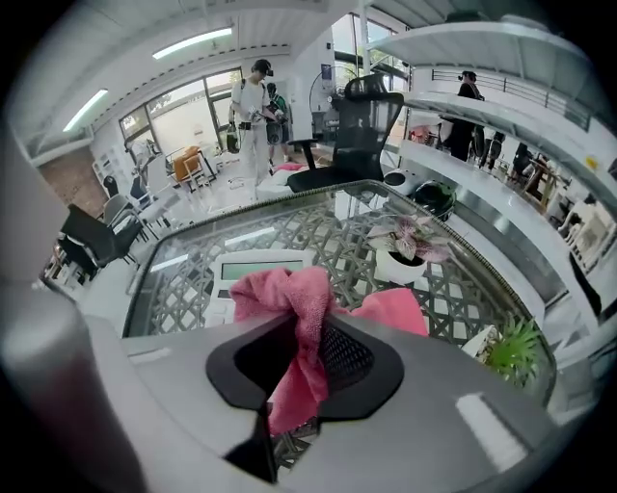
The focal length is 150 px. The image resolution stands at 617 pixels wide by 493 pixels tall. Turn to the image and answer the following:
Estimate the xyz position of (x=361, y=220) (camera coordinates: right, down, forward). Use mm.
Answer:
(104, -41, 279)

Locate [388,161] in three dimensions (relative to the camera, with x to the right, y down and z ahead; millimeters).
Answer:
(896, -887, 1385)

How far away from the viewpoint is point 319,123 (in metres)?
3.257

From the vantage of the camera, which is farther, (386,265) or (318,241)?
(318,241)

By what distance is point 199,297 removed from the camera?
18.2 centimetres

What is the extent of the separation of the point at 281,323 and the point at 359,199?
31.9 centimetres

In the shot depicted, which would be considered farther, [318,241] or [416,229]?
[318,241]

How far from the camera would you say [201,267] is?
22.3cm

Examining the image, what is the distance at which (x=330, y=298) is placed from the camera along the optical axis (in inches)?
4.00

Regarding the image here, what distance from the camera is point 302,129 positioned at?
3.118m

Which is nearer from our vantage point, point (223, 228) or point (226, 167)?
point (223, 228)

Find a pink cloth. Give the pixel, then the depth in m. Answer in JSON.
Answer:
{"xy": [288, 295], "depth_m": 0.100}

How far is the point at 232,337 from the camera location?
2.51 inches

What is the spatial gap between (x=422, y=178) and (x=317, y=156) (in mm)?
2017

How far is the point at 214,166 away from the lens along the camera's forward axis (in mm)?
3031

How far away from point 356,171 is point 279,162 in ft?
8.833

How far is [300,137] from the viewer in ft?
10.582

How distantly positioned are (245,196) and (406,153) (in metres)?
1.475
